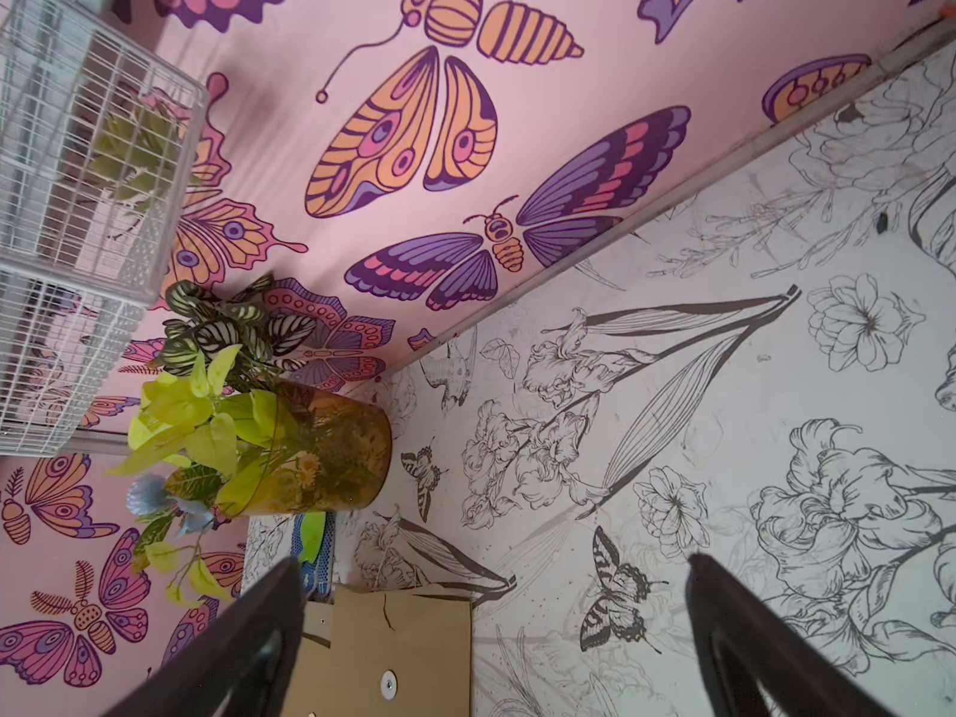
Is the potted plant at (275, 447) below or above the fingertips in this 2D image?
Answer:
above
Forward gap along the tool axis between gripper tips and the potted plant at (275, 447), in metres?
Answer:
0.30
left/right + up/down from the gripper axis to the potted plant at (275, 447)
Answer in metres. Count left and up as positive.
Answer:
[0.25, -0.21]
